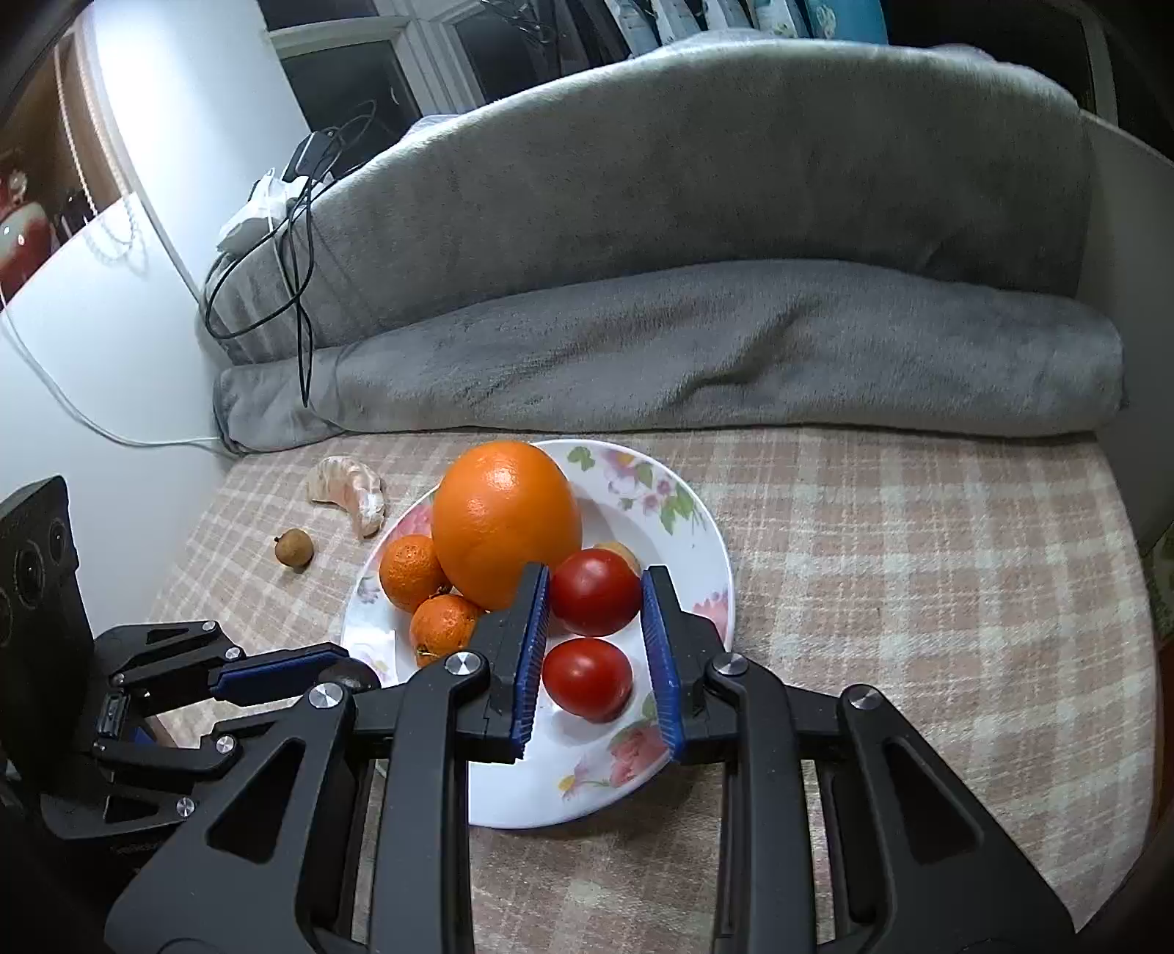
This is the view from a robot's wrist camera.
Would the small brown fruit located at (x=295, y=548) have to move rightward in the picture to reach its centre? yes
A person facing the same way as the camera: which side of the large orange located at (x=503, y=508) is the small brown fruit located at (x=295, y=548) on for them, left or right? left
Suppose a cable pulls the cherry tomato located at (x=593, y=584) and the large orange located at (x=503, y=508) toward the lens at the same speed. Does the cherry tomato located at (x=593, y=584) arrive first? yes
